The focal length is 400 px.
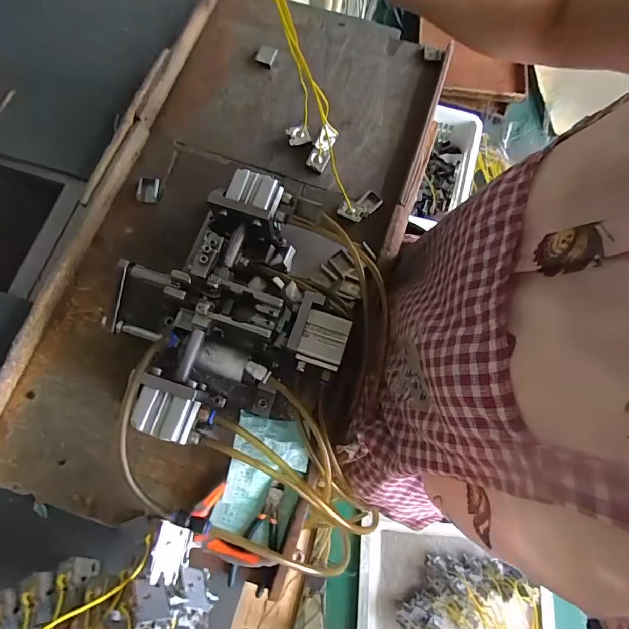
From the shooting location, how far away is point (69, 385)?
1.609ft

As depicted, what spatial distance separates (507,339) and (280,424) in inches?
12.60

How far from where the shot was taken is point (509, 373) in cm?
20.4

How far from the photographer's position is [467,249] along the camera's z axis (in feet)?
0.904

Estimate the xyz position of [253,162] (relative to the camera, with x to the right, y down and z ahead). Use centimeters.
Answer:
(-8.9, -22.0, 57.6)

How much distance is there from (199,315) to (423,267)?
0.800 feet

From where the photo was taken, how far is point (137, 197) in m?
0.555

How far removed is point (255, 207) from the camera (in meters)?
0.459

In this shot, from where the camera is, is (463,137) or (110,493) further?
(463,137)

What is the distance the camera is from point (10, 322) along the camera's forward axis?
53.4 cm

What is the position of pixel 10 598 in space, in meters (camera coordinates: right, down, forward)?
(-0.280, 0.261, 0.366)

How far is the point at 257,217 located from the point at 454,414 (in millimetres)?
312

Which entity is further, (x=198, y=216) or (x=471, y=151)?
(x=471, y=151)

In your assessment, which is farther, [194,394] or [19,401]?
[19,401]

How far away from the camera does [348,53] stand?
627 millimetres

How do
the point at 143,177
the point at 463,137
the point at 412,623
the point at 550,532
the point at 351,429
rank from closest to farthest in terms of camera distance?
the point at 550,532
the point at 351,429
the point at 143,177
the point at 412,623
the point at 463,137

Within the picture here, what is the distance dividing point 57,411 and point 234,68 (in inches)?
21.99

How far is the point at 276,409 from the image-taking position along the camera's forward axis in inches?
18.83

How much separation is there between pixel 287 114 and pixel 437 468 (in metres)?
0.513

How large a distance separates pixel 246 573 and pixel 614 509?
0.414m

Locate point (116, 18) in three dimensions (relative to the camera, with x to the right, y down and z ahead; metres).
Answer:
(-0.315, -0.470, 0.633)

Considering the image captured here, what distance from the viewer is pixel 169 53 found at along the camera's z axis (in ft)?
1.954

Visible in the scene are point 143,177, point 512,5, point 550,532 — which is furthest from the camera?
point 143,177
